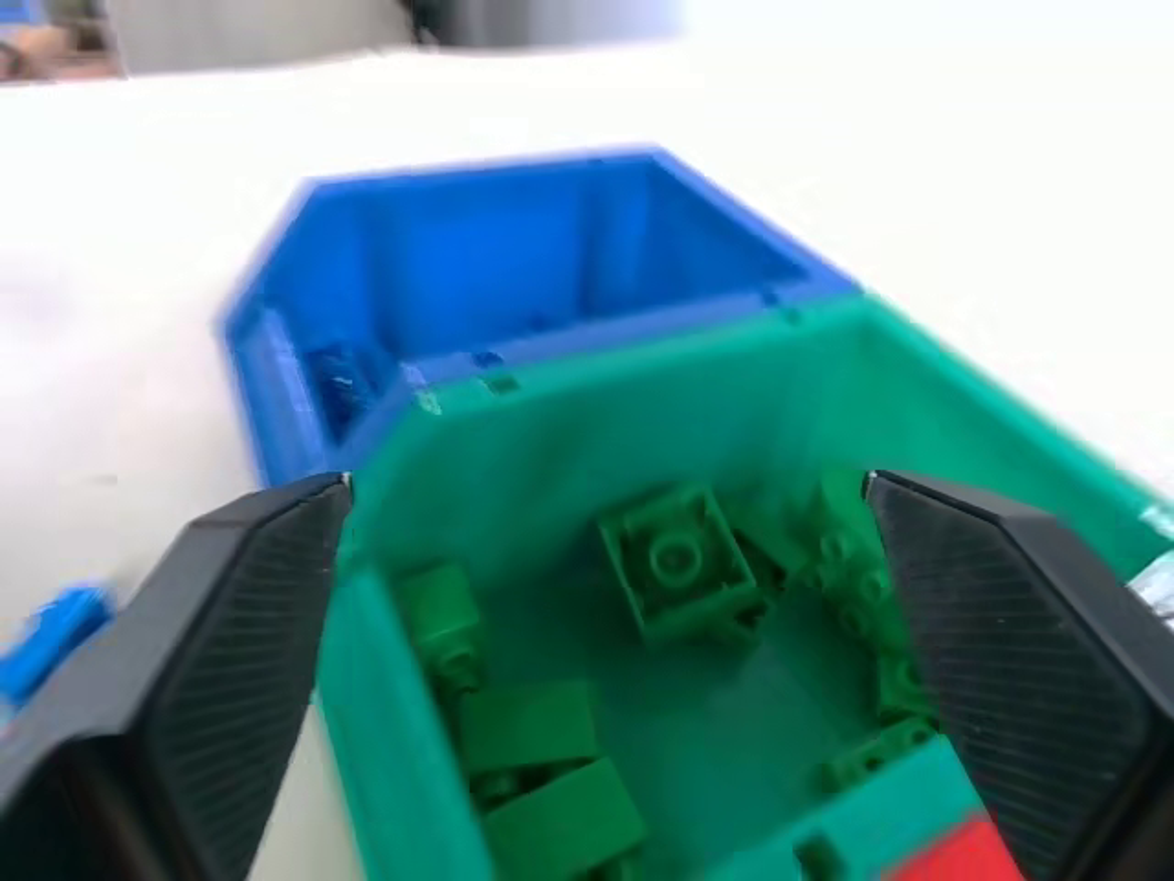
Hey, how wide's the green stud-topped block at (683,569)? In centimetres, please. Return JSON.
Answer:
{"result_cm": 3.4}
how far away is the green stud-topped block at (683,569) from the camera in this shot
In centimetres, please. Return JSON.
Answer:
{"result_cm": 20.2}
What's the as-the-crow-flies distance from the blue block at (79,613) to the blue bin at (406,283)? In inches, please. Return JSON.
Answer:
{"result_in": 5.8}
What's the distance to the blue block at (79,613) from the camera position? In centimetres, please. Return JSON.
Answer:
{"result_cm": 18.4}
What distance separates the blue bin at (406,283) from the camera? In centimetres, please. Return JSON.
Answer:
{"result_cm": 27.0}
